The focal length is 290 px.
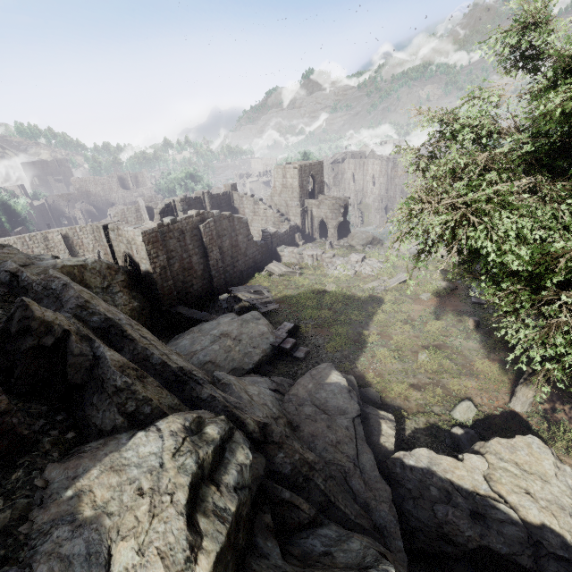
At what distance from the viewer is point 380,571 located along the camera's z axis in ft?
14.0

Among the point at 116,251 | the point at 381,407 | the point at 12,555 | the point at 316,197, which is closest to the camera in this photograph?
the point at 12,555

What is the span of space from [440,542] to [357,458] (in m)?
2.58

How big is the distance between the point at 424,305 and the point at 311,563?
17.6 m

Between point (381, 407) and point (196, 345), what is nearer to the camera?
point (381, 407)

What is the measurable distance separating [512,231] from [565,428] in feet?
30.6

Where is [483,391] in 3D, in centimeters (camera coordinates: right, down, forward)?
(847, 455, 1229)

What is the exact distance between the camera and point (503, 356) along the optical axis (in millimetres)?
14086

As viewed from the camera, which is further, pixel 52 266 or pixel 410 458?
pixel 52 266

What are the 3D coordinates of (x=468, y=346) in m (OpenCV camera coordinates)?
(9.65, 3.18, 15.09)

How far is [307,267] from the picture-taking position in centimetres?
2923

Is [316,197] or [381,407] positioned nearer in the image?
[381,407]

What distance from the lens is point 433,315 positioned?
18156 millimetres

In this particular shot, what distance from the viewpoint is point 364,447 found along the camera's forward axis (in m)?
9.05

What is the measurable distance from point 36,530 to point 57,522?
26 centimetres

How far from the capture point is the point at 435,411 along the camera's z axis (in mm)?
11750

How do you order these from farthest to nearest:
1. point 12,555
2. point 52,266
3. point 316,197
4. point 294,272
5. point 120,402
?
point 316,197, point 294,272, point 52,266, point 120,402, point 12,555

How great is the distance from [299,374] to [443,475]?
7983 millimetres

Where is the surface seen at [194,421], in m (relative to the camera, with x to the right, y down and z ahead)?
(-1.75, 2.59, 5.48)

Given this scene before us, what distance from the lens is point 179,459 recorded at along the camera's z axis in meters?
4.62

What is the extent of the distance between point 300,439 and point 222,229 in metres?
19.7

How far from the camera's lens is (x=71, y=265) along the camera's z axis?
14.9 metres

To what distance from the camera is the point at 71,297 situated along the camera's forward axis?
9922 millimetres
